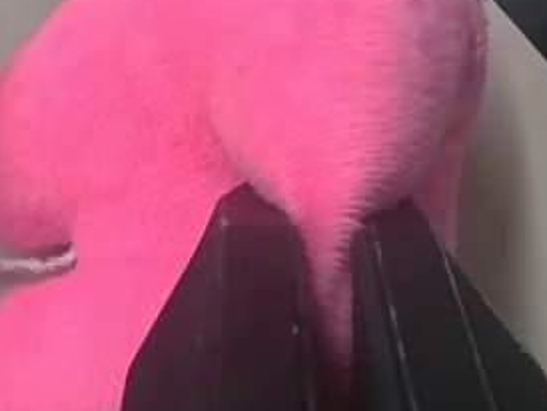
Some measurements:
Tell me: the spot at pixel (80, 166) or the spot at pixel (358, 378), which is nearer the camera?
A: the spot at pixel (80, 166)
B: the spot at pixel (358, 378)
B: the spot at pixel (358, 378)
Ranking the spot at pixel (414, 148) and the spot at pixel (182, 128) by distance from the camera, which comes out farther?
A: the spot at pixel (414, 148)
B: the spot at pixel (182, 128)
B: the spot at pixel (182, 128)
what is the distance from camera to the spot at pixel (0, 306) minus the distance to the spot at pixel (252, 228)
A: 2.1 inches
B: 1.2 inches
A: 2.1 inches
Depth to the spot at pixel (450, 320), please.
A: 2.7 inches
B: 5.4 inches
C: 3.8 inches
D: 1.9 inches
A: 2.7 inches
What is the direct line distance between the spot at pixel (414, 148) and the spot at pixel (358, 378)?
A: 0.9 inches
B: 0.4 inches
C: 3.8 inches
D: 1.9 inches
A: 0.9 inches
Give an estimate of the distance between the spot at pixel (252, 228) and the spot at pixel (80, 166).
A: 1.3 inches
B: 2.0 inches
B: 2.0 inches
